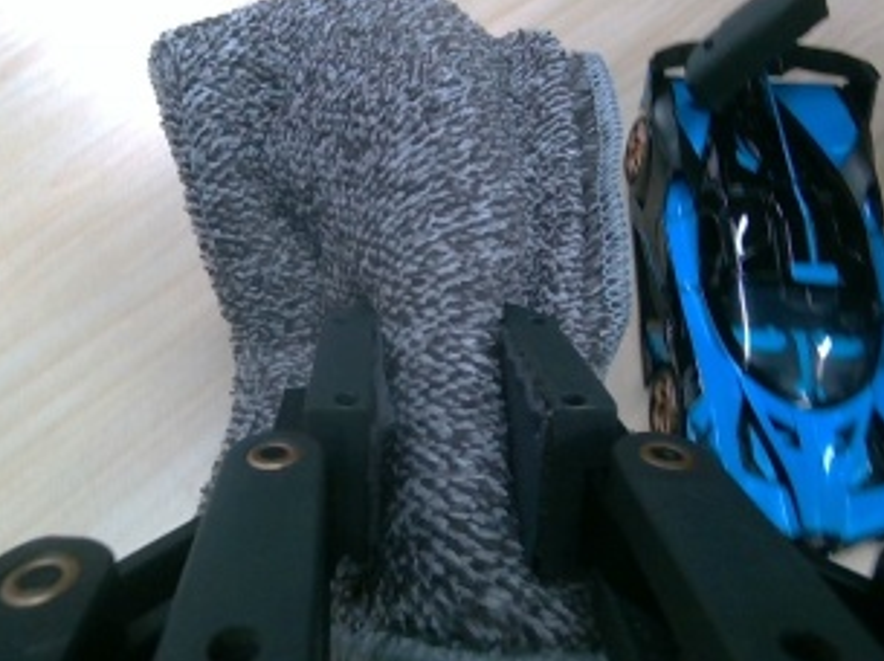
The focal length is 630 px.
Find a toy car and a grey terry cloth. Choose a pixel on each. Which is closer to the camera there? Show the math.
Toy car: at (795, 381), depth ≈ 15.4 cm
Grey terry cloth: at (398, 143), depth ≈ 9.4 cm
Comparison: 9.4 < 15.4
Closer: grey terry cloth
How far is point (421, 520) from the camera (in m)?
0.081
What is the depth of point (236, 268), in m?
0.103
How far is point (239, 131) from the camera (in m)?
0.100
